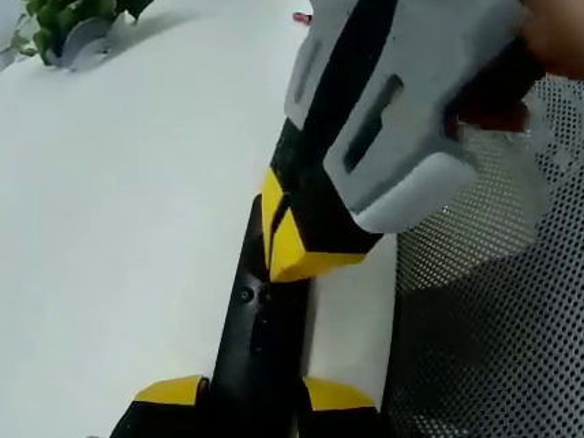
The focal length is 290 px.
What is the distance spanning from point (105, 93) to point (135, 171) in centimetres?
18.8

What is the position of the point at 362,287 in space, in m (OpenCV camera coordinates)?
(0.040, 0.038, 0.156)

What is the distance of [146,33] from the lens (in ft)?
1.525

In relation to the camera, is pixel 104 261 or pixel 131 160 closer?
pixel 104 261

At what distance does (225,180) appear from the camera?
0.198m

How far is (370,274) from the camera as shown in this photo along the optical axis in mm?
161

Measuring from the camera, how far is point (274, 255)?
114mm

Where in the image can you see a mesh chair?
[541, 334]

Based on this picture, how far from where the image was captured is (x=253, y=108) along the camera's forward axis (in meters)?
0.261

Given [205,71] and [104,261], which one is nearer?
[104,261]

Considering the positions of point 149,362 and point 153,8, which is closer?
point 149,362

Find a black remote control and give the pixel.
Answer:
(261, 307)

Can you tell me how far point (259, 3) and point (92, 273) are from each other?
84.7 centimetres

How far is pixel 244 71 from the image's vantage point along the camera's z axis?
318mm

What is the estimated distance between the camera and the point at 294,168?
105 mm

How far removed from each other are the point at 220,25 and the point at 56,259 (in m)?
0.539

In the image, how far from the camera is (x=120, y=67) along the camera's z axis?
0.340m

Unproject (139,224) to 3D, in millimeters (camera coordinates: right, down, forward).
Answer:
(-98, 3, 169)

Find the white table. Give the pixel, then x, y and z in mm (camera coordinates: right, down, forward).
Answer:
(49, 239), at (-173, 13, 153)
